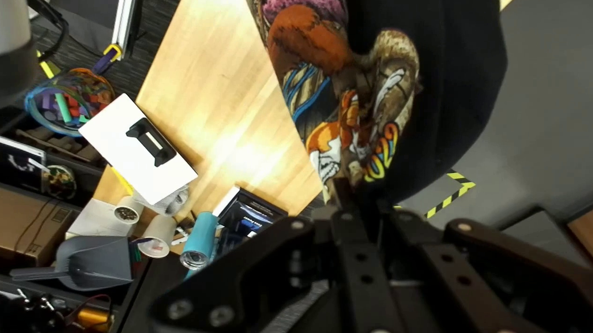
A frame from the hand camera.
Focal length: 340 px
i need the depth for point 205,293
8.6 centimeters
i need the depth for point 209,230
109.8 centimeters
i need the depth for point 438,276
8.9 centimeters
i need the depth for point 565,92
186.4 centimeters
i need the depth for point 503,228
244.4 centimeters
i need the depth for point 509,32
168.6 centimeters
